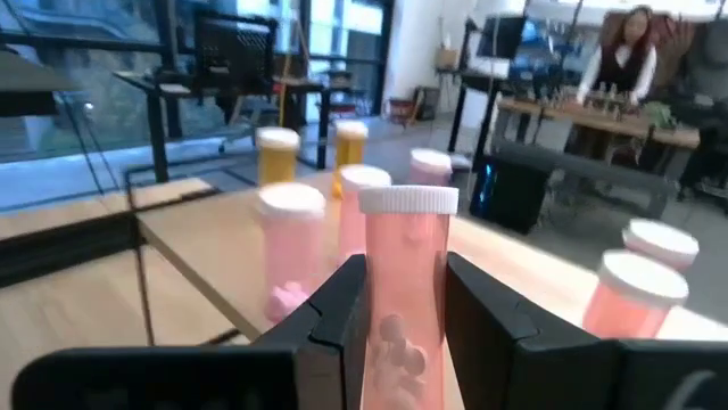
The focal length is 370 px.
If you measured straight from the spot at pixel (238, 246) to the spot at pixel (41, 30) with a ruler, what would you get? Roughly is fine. 3.6 m
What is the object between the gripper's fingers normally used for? It is normally used for storing pills or other medicine.
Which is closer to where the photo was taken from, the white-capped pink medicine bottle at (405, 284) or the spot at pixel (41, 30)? the white-capped pink medicine bottle at (405, 284)
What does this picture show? A black gripper holds a translucent pink bottle with a white cap above a wooden table with more capped bottles, in a room where a person stands at another table in the background.
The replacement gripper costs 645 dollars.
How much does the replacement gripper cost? It costs 645 dollars.
